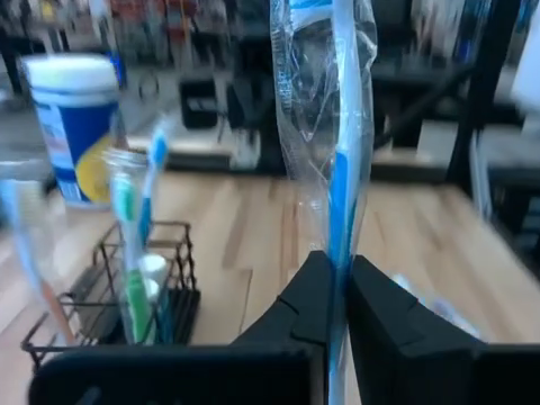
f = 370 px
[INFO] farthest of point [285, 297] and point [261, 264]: point [261, 264]
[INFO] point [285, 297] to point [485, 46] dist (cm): 66.5
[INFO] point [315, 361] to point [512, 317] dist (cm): 45.8
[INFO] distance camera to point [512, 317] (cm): 38.7
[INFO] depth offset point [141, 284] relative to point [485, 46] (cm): -31.0
